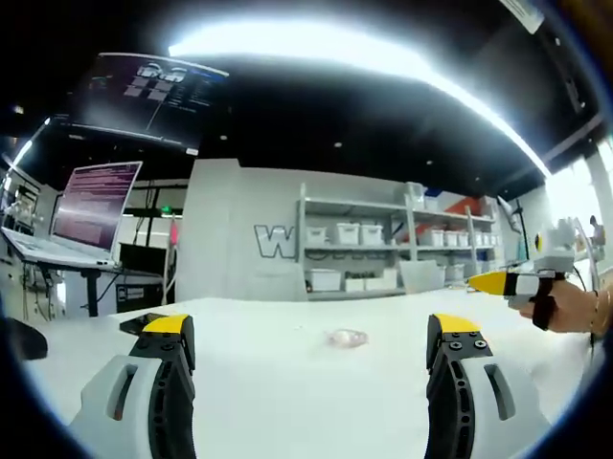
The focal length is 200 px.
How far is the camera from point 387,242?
10.108 feet

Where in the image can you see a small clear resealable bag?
[347, 337]

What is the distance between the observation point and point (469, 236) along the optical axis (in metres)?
2.77

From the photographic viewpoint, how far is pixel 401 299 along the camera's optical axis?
1007 mm

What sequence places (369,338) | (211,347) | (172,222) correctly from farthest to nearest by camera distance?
(172,222), (369,338), (211,347)

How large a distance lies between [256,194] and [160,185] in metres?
2.13

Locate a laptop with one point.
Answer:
(81,215)

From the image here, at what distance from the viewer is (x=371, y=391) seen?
0.562 ft

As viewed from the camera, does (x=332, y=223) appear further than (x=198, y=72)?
Yes

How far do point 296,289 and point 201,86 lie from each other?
129.3cm

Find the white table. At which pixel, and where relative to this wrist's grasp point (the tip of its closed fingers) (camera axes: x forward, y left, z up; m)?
[287, 382], offset (0.078, 0.025, -0.145)

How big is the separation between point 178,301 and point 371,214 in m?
3.00

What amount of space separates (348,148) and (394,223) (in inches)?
56.95

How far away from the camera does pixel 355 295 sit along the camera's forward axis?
2.33 metres

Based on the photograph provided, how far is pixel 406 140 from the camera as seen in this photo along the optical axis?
2.45m

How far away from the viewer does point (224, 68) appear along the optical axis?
4.705ft

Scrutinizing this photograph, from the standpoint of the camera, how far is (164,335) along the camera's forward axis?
7.1cm

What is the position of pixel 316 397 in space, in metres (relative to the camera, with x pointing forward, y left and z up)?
(0.168, -0.008, -0.187)

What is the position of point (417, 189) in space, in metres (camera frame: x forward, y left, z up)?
(2.853, -1.696, 0.612)

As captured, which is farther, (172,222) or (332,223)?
(332,223)
